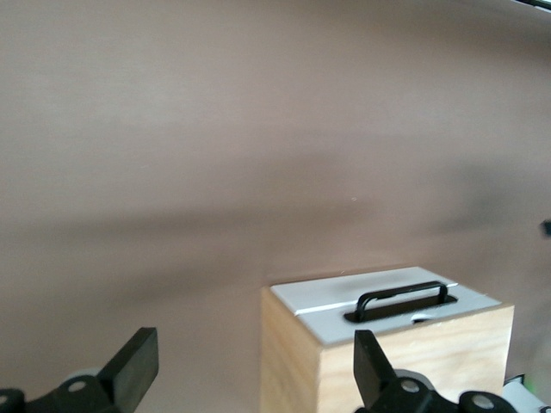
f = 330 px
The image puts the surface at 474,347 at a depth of 490 mm.
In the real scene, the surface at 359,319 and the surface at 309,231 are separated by 182 mm, point to point.
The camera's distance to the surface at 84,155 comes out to 433 mm.
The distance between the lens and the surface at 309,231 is 586 mm.
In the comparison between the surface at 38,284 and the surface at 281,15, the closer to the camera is the surface at 38,284.
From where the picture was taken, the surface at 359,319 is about 455 mm away.
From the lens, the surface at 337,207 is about 601 mm away.
